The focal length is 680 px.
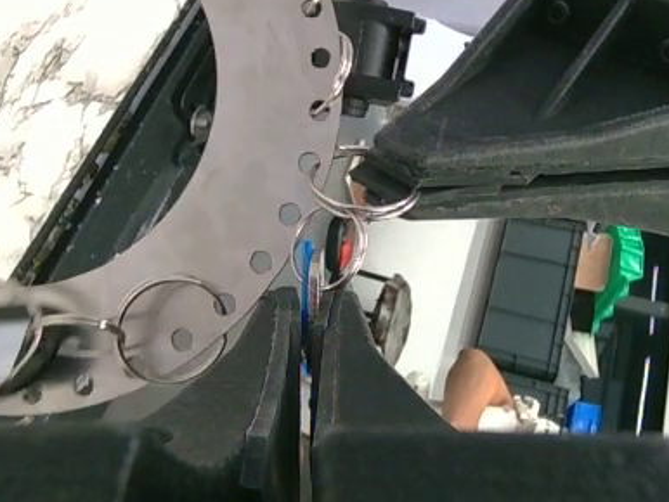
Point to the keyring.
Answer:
(344, 73)

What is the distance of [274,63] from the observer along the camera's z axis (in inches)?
6.30

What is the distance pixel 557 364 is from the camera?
244.3 cm

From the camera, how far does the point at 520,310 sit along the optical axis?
254.3 centimetres

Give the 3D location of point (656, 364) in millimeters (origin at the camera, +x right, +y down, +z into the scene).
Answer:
(1358, 479, 2858)

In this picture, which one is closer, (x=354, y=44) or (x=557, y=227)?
(x=354, y=44)

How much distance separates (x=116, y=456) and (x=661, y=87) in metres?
0.160

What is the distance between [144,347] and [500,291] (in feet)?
8.335

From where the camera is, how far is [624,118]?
0.456 feet

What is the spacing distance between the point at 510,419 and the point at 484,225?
1.623 m

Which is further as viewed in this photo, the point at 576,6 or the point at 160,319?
the point at 576,6

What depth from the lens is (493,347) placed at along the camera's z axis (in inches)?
98.91

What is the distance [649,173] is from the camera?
0.493 feet

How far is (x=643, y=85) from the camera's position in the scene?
0.158m

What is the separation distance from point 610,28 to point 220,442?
13.7 centimetres

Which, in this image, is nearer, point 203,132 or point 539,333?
point 203,132

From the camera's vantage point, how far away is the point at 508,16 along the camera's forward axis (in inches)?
6.39

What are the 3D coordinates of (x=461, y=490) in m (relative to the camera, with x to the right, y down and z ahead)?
(0.006, 0.011, 0.033)
